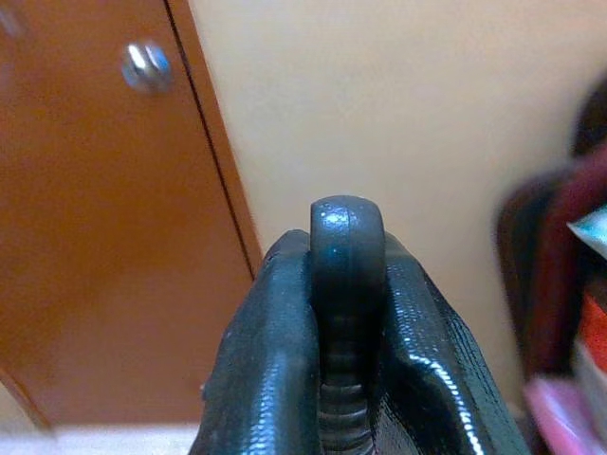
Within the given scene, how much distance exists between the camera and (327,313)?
2.69 inches

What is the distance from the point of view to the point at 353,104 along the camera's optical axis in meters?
0.59

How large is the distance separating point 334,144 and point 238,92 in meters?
0.17

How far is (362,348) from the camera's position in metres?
0.07

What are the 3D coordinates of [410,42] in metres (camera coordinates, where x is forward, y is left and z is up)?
(0.540, -0.150, 0.253)

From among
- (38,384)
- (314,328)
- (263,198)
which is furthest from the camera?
(38,384)

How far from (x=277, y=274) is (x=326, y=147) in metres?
0.58

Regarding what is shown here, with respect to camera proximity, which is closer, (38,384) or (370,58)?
(370,58)

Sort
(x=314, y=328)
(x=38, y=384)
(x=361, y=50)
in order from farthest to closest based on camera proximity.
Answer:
(x=38, y=384), (x=361, y=50), (x=314, y=328)

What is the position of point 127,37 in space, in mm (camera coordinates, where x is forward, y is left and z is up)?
(586, 264, 281)

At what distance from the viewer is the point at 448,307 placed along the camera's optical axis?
6.7 cm

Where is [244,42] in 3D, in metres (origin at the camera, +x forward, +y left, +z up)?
(0.575, 0.086, 0.269)

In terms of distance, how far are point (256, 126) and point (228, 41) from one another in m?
0.13

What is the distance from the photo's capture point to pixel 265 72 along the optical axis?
59.1 cm

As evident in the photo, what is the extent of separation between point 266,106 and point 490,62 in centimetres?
33.3

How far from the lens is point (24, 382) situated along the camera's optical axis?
1053 millimetres

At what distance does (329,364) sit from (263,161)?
0.61m

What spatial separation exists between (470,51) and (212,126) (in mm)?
404

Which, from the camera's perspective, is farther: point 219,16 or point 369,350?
point 219,16

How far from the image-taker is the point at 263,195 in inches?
27.73

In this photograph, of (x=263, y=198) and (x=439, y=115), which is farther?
(x=263, y=198)

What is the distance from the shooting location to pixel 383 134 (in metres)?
0.60

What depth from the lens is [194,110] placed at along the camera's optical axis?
2.073 ft
